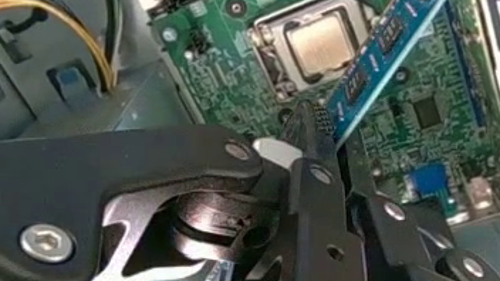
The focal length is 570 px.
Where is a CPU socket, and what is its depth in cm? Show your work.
Pixel: (307, 41)
Opposite edges: (263, 65), (372, 11)
Span in the image = √((372 - 263)² + (65 - 11)²) = 122 px
Physical span ≈ 7.1 cm
Distance = focal length × physical span / span in the image = 570 × 7.1 / 122 = 33.2 cm
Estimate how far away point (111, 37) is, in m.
0.33
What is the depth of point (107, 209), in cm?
8.9
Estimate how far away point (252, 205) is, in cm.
11.7
